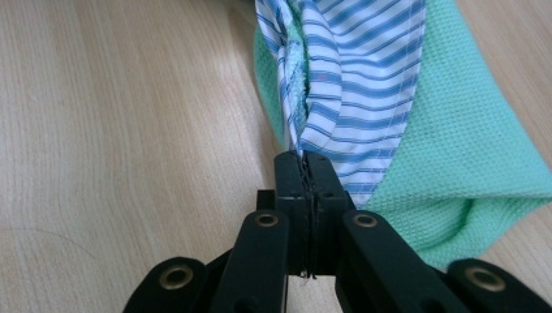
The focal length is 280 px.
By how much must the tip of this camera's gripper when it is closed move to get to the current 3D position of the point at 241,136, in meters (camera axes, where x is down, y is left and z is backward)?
(-0.016, 0.025, -0.025)

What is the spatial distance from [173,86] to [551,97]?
0.749 feet

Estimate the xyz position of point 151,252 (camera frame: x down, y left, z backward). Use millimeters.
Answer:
(39, 51, -116)

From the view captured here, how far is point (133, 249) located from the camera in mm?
115

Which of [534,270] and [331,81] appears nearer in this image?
[331,81]

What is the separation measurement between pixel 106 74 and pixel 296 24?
9.3cm

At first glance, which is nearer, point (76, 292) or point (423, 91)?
point (76, 292)

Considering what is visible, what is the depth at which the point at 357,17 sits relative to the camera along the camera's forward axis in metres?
0.135

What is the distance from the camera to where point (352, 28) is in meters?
0.138

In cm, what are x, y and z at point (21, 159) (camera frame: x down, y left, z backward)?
(0.2, 10.6, -11.8)

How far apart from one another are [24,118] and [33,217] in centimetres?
4.4

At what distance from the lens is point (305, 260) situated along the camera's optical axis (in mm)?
79

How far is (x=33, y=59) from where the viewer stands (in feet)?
0.430

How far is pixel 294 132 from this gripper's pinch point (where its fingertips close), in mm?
21

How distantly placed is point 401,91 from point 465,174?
5.1cm

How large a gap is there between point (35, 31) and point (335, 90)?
0.145m

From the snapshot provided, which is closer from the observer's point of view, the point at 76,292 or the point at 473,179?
the point at 76,292

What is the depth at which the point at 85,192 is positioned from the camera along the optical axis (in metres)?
0.118

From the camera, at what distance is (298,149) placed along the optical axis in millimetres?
97

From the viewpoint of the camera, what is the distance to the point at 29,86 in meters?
0.127

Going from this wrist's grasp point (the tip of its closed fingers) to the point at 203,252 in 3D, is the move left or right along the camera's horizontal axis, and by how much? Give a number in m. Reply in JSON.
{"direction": "left", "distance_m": 0.039}

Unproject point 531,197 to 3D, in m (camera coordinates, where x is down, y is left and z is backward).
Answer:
(0.020, -0.122, -0.133)

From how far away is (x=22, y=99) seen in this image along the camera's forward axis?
0.410 ft

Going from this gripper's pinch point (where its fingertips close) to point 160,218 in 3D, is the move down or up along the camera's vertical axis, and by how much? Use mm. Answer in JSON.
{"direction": "down", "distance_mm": 20}

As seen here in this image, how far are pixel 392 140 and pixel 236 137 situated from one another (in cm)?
7.0
